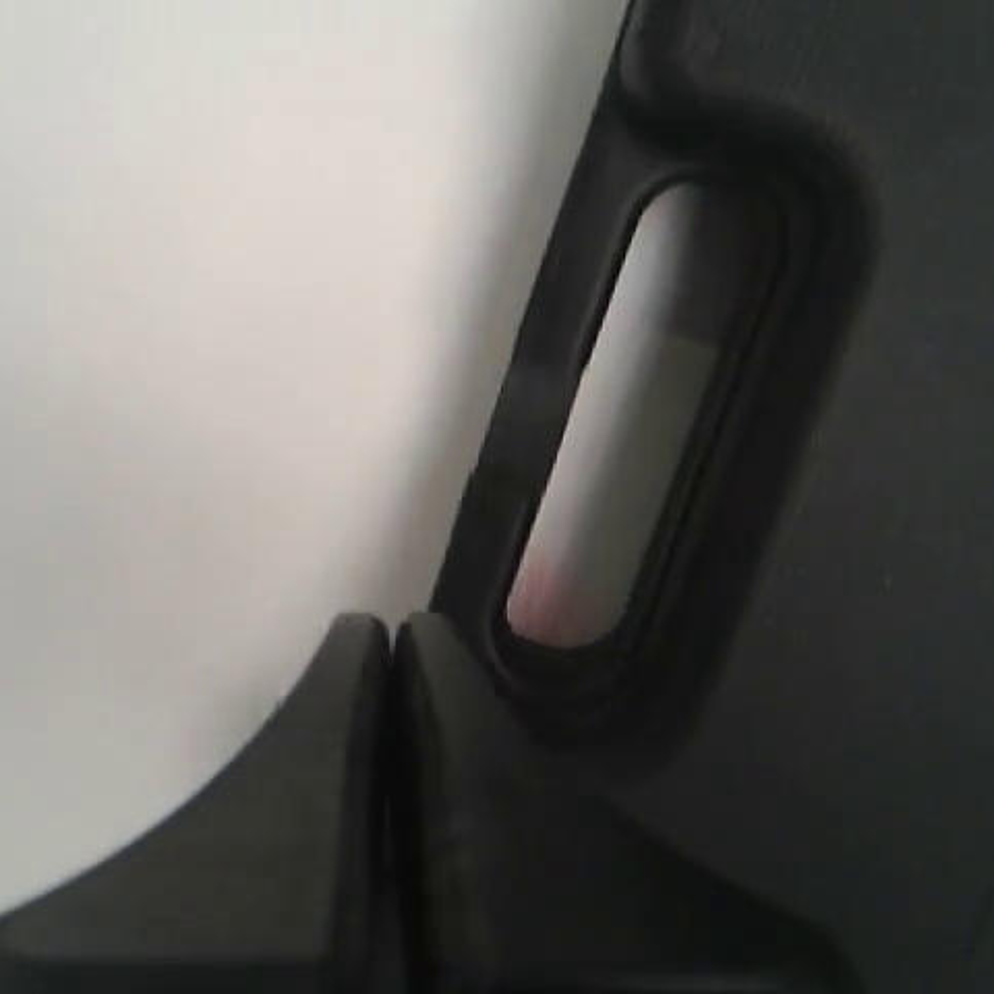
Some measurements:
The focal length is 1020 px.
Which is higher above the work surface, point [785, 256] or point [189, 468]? point [785, 256]
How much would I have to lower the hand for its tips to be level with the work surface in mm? 111 mm
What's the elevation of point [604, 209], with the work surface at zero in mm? 37 mm
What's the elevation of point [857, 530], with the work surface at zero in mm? 57 mm
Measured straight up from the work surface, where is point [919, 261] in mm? 58 mm
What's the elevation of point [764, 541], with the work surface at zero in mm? 57 mm
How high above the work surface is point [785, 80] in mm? 58 mm
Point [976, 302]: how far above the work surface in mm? 58 mm
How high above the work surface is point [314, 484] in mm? 0 mm
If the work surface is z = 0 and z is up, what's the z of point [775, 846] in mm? 58 mm
